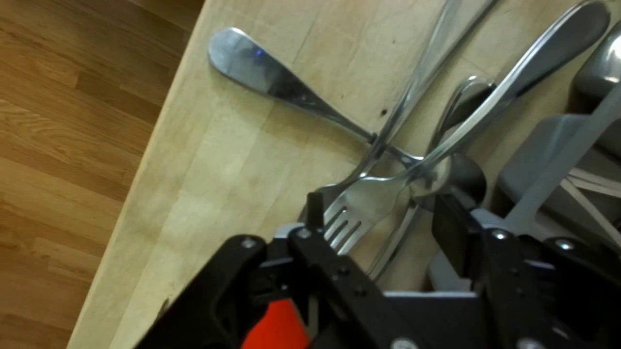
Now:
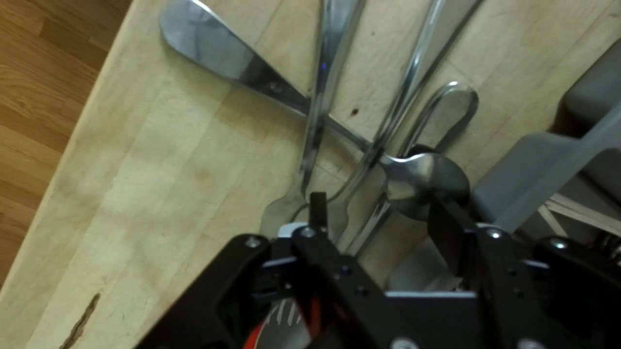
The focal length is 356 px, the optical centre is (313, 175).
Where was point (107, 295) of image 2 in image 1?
hidden
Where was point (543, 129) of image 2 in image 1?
[559, 110]
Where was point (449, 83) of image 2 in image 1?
[469, 78]
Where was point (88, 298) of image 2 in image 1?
[159, 303]
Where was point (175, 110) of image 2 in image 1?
[228, 126]
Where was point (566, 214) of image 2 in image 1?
[593, 189]
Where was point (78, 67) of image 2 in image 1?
[111, 112]
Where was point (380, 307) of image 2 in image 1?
on the gripper
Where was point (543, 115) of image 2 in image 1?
[558, 97]
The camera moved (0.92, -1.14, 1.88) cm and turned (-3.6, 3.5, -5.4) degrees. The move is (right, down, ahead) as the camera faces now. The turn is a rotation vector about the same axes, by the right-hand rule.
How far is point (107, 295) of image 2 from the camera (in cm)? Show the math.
Same point in image 1: hidden, so can't triangulate
Depth ≈ 18.5 cm
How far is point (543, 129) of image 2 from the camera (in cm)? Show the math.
Same point in image 1: (559, 110)
Lens distortion: small
Without the rotation = (559, 110) rotated by (3.6, -3.5, 5.4) degrees = (536, 112)
Disparity in y = 112 − 129 = -17 px
Pixels from centre = 112 − 175 = -63 px
Depth = (focal length × move down − pixels from centre × move ahead) ÷ disparity = (356 × (-1.14) − (-63) × 1.88) ÷ (-17) = (-405.84 − (-118.44)) ÷ (-17) = -287.4 ÷ (-17) = 16.9 cm
